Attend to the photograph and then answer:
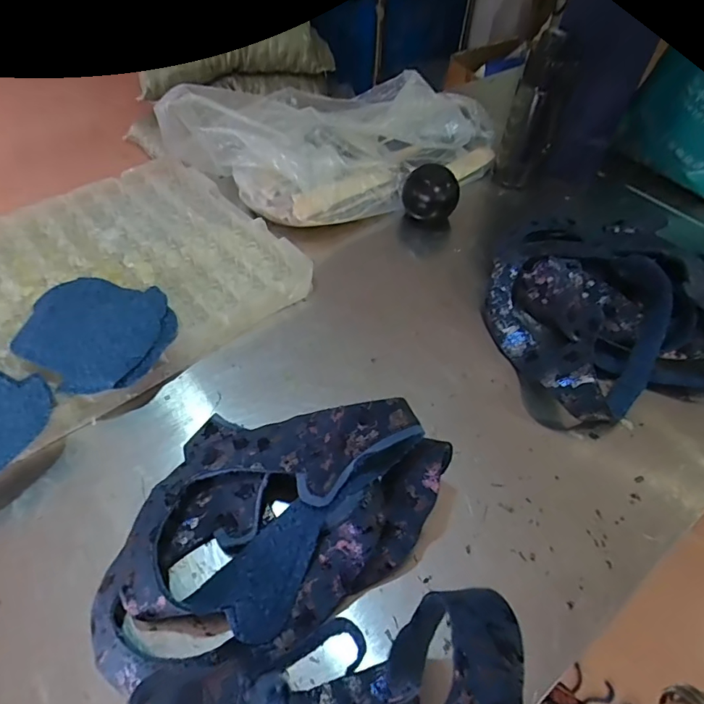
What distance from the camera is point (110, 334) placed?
49.8 centimetres

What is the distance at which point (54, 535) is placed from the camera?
40.5 cm

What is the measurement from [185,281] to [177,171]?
0.272m

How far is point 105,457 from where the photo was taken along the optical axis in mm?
450

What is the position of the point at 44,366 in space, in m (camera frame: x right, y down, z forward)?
(-0.317, 0.015, 0.477)

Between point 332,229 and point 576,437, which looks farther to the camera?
point 332,229

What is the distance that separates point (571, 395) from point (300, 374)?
288mm

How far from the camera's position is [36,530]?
41.0cm

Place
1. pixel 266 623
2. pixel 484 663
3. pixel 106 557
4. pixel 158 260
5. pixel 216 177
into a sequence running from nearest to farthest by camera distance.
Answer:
pixel 484 663 → pixel 266 623 → pixel 106 557 → pixel 158 260 → pixel 216 177

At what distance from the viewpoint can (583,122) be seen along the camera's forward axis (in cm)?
74.5

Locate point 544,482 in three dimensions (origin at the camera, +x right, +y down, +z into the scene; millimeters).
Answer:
(184, 125, 444)

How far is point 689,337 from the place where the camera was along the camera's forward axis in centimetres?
54.7

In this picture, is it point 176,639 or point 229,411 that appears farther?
point 229,411

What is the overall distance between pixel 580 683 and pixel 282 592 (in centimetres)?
107.6

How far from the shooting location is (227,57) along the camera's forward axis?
89.67 inches

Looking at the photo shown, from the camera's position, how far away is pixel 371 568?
37.8cm

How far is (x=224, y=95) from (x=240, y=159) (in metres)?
0.149

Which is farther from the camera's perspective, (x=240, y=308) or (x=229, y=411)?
(x=240, y=308)

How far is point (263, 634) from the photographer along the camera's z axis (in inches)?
13.66

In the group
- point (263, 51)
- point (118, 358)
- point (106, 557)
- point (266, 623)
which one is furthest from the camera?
point (263, 51)

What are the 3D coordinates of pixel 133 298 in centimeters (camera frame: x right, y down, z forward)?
(-25.6, -6.3, 54.2)

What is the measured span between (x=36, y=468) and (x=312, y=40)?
2578 mm

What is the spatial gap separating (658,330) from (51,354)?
669 mm
